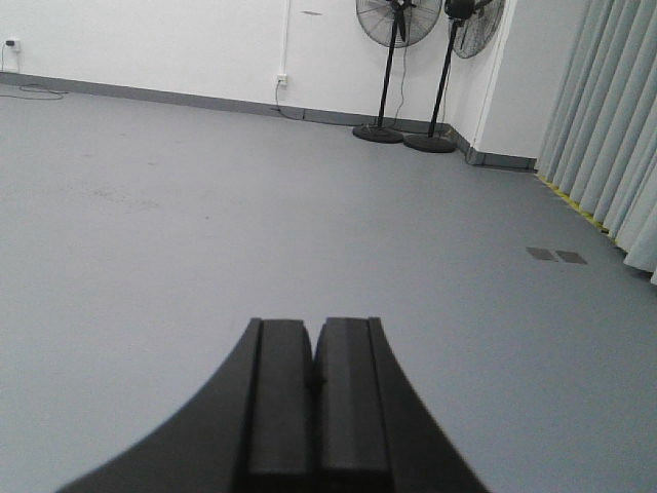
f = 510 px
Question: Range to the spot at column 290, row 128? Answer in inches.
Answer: 147.5 inches

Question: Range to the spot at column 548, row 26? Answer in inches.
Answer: 119.4 inches

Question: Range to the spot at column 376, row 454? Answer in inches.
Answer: 3.5 inches

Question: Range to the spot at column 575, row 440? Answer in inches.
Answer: 50.9 inches

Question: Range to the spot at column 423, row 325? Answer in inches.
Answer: 65.8 inches

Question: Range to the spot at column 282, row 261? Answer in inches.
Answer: 76.7 inches

